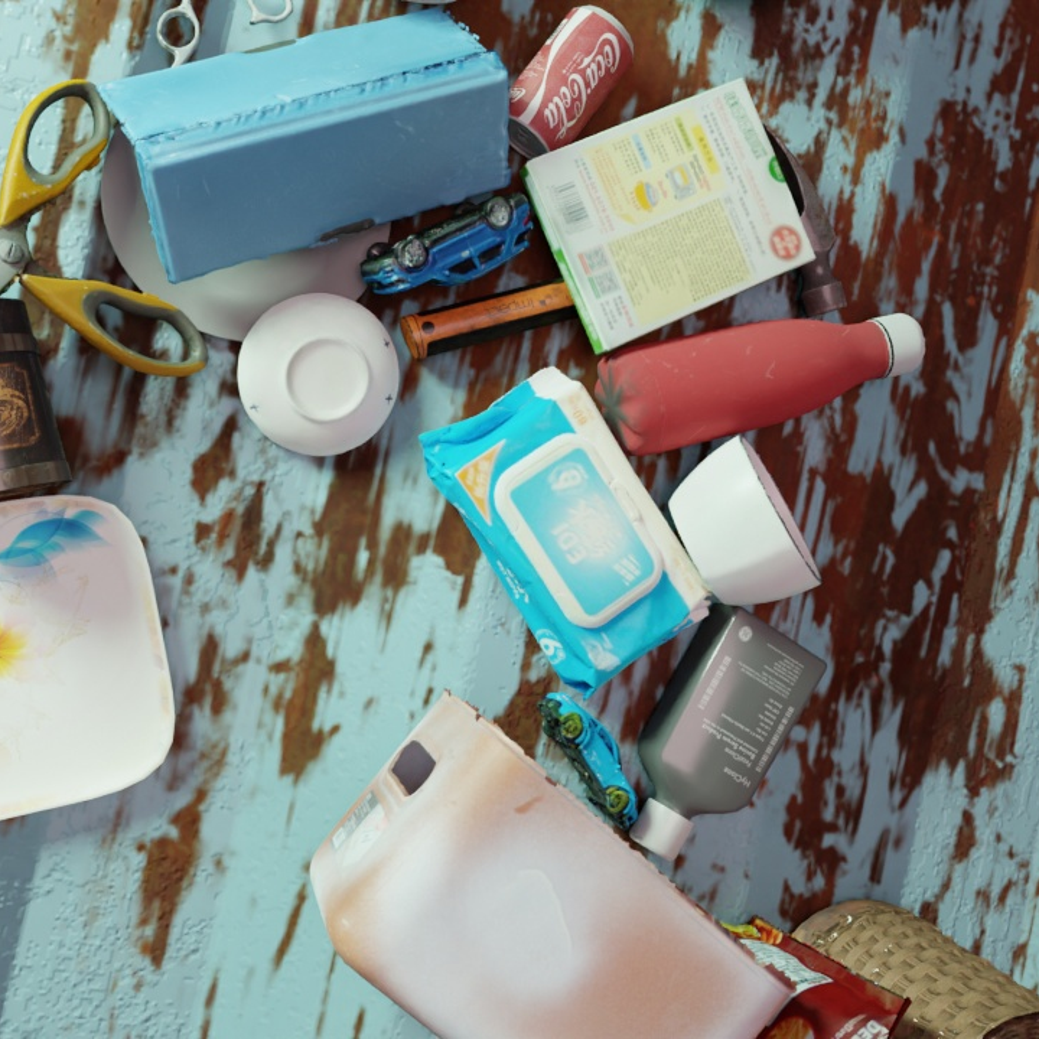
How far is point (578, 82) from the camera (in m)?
0.853
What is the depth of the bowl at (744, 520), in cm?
89.5
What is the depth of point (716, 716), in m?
0.898
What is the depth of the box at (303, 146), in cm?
82.4
